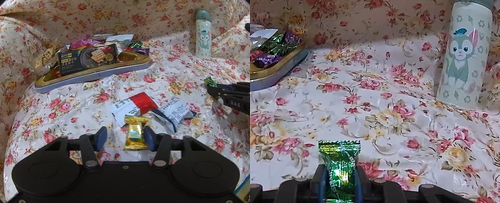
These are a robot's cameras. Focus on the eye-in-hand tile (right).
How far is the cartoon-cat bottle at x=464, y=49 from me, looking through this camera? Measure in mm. Around 273 mm
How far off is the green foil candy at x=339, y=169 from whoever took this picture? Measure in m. Around 0.127 m
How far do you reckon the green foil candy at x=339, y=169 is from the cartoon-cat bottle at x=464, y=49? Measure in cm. Around 23.4 cm
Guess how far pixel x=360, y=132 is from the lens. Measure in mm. Around 213 mm
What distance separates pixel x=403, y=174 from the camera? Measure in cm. Around 17.2 cm
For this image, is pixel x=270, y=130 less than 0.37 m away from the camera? Yes
